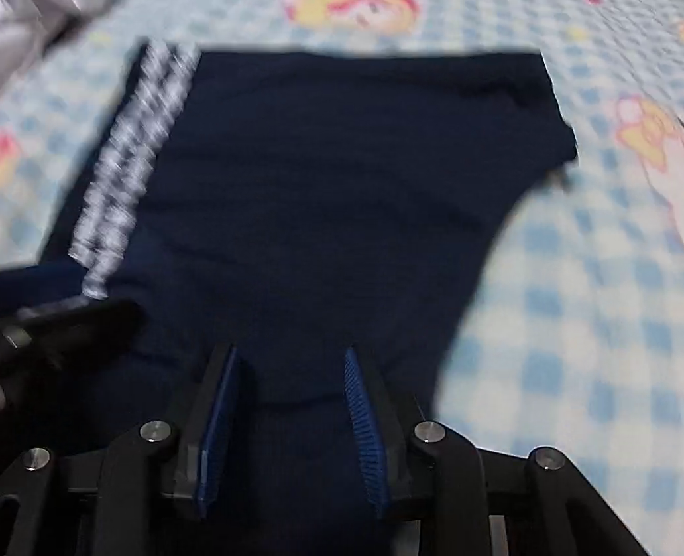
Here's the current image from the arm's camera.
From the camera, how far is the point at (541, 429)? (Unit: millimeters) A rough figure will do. 123
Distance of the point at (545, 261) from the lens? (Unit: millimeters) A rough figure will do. 163
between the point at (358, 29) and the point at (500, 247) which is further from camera point at (358, 29)
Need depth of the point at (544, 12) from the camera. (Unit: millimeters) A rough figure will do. 310
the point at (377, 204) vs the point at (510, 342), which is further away point at (377, 204)
